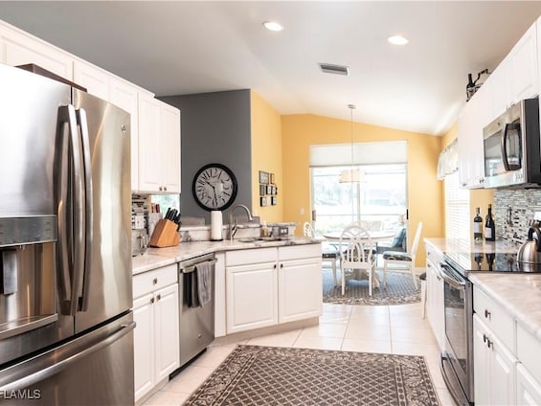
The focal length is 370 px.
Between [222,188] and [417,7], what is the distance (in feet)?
12.3

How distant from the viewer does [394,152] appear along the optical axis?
22.3 ft

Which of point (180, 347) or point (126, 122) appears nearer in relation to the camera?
point (126, 122)

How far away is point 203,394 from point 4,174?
1.86 m

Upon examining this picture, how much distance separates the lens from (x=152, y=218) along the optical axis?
351 cm

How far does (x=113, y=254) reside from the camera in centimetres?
175

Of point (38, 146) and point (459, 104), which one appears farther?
point (459, 104)

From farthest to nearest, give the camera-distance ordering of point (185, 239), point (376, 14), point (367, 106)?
point (367, 106)
point (185, 239)
point (376, 14)

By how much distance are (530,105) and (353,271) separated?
4350 millimetres

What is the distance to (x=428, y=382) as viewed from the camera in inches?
98.4

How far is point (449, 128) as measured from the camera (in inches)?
235

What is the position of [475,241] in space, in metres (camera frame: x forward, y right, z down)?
(3.22, 1.83, 0.35)

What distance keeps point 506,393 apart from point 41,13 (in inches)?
165

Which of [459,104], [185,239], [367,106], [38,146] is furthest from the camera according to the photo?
[367,106]

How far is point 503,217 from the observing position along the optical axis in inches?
130

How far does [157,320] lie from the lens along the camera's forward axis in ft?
7.93

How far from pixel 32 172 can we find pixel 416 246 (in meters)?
5.15

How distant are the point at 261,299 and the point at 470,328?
193cm

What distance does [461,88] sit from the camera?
3.97m

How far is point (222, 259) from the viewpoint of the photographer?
327 centimetres

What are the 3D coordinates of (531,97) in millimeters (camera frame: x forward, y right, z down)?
(1797, 1306, -529)

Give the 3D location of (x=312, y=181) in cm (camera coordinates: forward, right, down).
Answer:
(717, 83, -42)

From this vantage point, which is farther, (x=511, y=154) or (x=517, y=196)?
(x=517, y=196)
